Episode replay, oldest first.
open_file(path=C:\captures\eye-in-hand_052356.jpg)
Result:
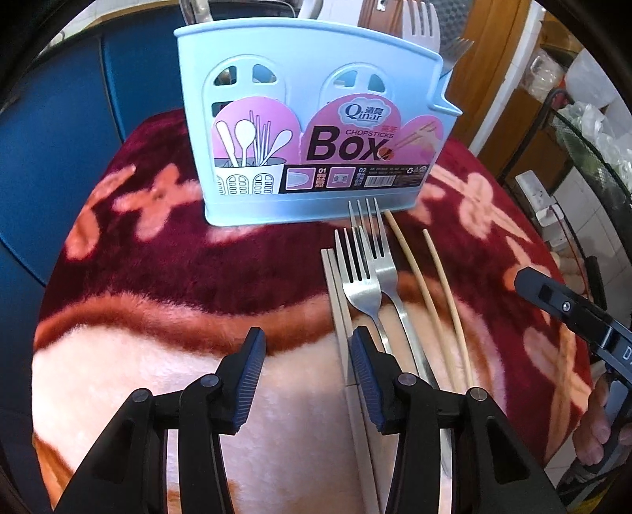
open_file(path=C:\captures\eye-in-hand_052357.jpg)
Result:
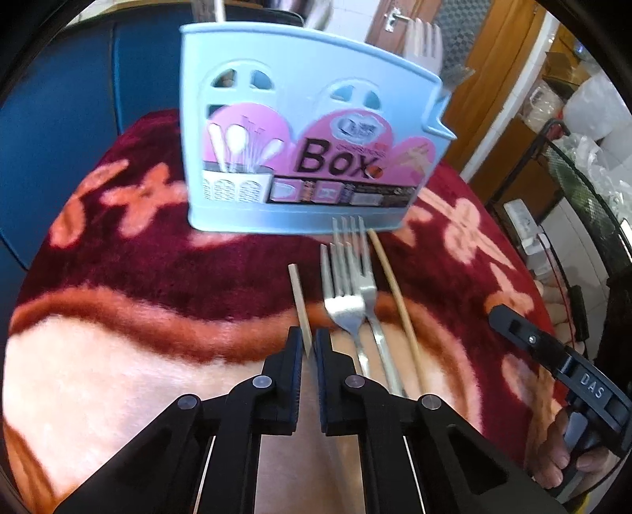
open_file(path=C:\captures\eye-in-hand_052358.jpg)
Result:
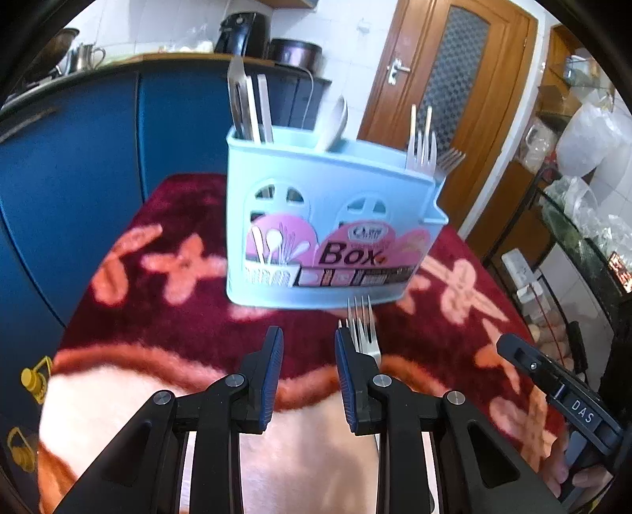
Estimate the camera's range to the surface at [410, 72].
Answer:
37.6 in
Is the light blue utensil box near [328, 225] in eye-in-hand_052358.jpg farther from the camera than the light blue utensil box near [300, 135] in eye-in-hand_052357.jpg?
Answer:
yes
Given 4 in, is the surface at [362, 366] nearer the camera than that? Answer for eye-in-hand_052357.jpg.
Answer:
no
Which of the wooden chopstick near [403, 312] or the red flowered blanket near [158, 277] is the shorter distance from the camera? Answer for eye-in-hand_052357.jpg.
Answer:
the red flowered blanket
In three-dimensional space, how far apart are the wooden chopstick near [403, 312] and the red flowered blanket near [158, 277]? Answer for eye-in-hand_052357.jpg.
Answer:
6.2 in
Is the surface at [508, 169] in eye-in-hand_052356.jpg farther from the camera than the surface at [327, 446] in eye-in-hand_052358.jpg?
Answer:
yes
